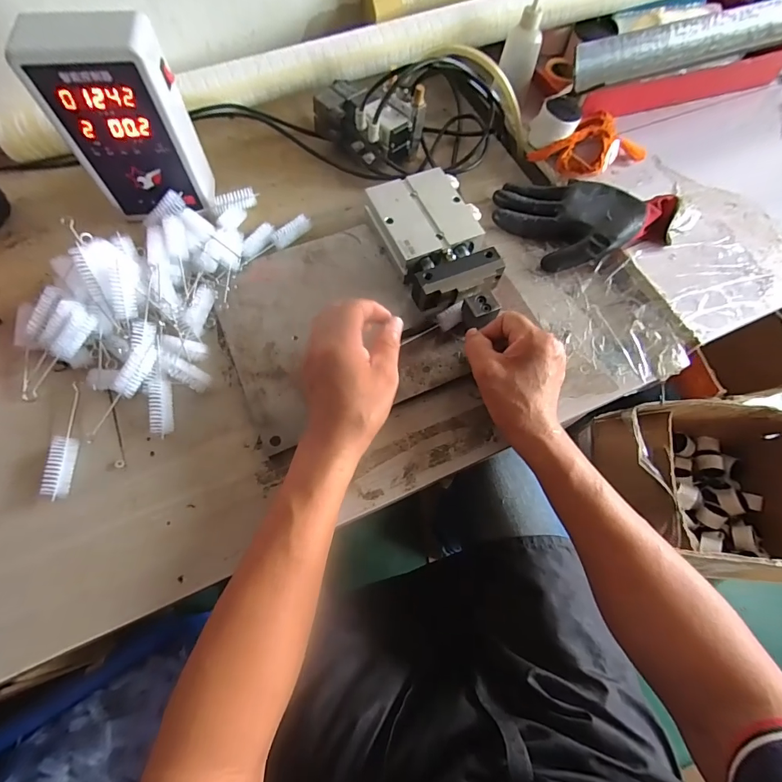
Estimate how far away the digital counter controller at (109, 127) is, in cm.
40.5
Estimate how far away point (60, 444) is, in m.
0.37
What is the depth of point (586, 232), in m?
0.47
